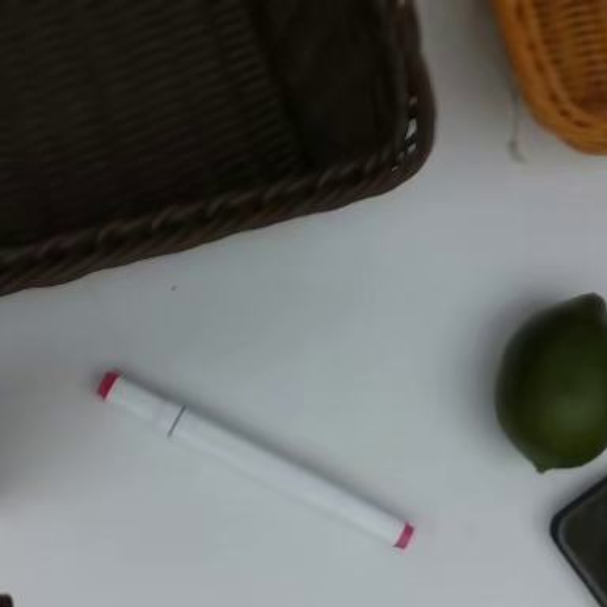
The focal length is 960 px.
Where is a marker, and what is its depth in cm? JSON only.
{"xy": [174, 419], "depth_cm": 43.2}
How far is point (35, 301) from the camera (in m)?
0.43
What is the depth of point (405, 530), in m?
0.44
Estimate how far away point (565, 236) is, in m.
0.46
